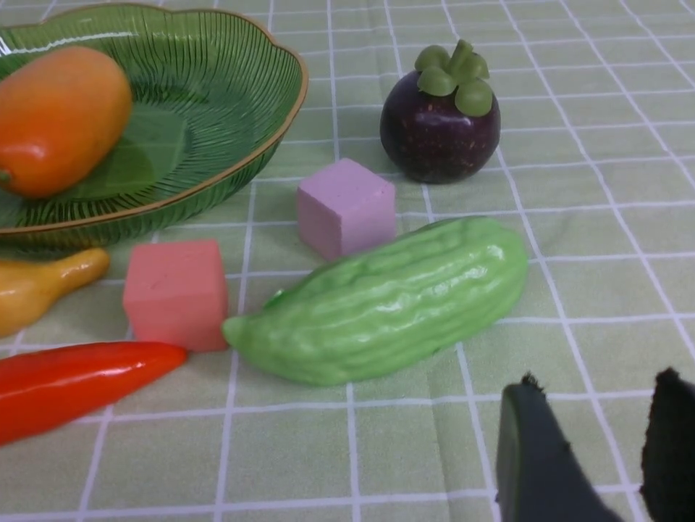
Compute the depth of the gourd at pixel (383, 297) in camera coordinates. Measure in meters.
0.246 meters.
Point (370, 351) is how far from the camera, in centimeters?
25.0 centimeters.
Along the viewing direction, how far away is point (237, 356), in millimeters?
284 millimeters.
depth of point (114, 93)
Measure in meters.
0.376 meters.
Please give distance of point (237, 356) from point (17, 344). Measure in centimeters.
10.2 centimeters.
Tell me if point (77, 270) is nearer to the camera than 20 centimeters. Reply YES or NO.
NO.
